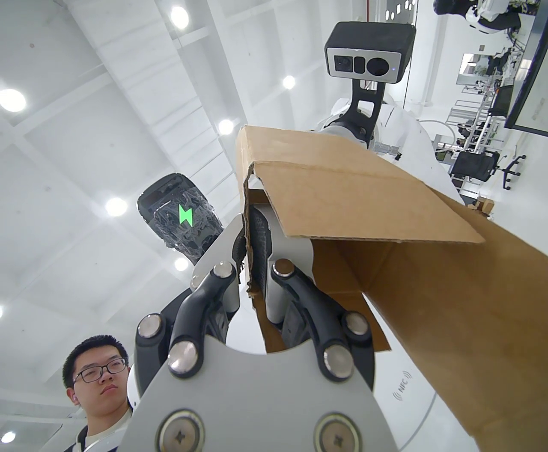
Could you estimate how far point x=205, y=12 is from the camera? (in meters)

2.90 meters

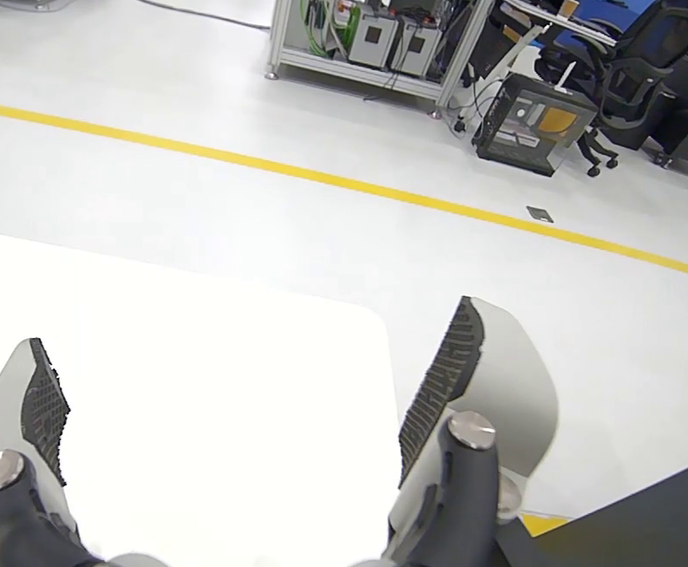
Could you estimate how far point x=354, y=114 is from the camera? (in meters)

2.69 meters

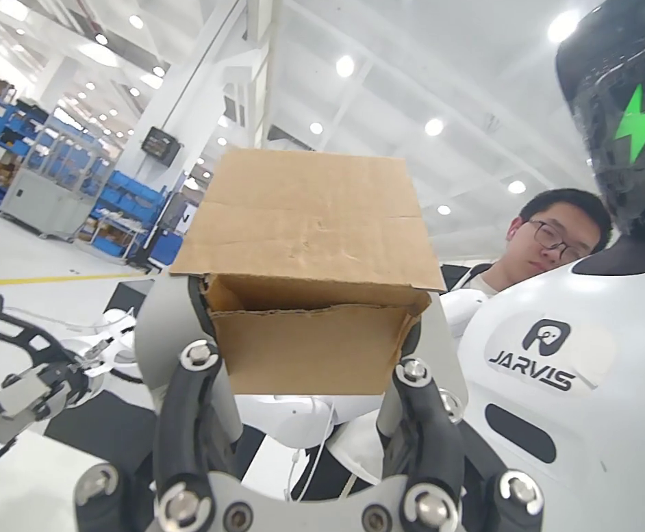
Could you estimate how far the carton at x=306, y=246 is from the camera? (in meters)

0.11 meters

